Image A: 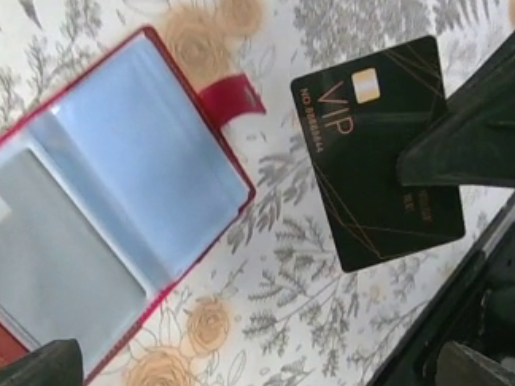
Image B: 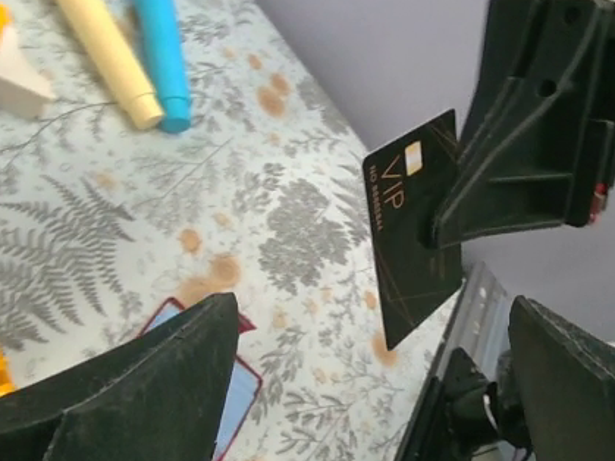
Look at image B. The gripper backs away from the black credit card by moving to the left.
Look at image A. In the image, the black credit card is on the right.
